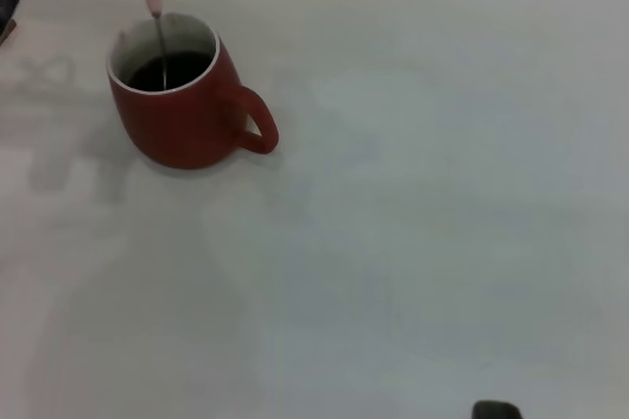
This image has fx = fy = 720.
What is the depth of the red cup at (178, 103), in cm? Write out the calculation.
Real size ≈ 9.7 cm
Edges: (129, 136), (234, 67)
Apparent size = √((234 - 129)² + (136 - 67)²) = 126 px
Depth = focal length × real size / apparent size = 720 × 9.7 / 126 = 55.4 cm
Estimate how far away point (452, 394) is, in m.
0.487
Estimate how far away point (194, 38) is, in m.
0.553
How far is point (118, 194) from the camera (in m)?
0.563
